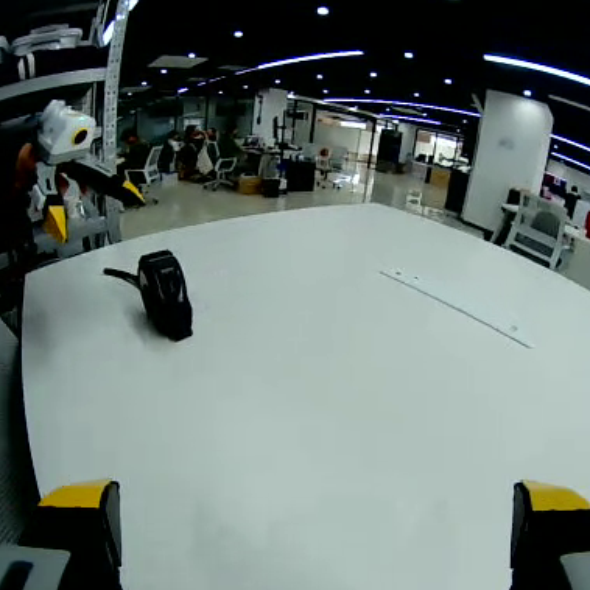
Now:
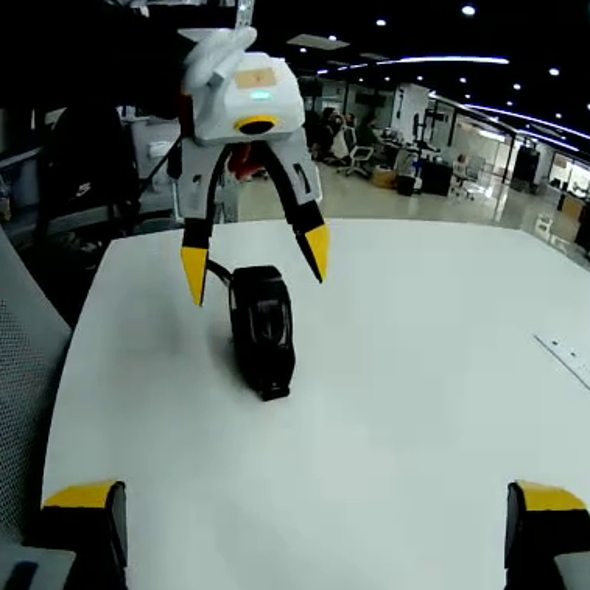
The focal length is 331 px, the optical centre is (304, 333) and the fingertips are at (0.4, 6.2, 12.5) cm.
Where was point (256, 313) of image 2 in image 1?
[161, 277]
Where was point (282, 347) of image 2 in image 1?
[181, 301]
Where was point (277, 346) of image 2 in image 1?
[178, 300]
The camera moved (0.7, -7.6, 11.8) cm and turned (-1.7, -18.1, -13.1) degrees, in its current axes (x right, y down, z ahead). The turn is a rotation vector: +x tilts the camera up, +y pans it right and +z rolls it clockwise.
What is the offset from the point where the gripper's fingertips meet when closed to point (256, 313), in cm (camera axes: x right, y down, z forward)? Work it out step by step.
Same point in image 1: (161, 277)
Lens distortion: too large to triangulate
Depth by eye ~ 25.1 cm
Right of the camera = (x - centre x) * depth / focal length = (256 - 304) * 25.1 / 331 = -3.6 cm
Down from the camera = (y - centre y) * depth / focal length = (313 - 333) * 25.1 / 331 = -1.5 cm
From the fingertips = (right, down, depth) - fingertips = (-3.6, -1.5, 25.1) - (0.4, 6.2, 12.5) = (-4.0, -7.7, 12.6) cm
If I closed now, would that point be between the fingertips? no
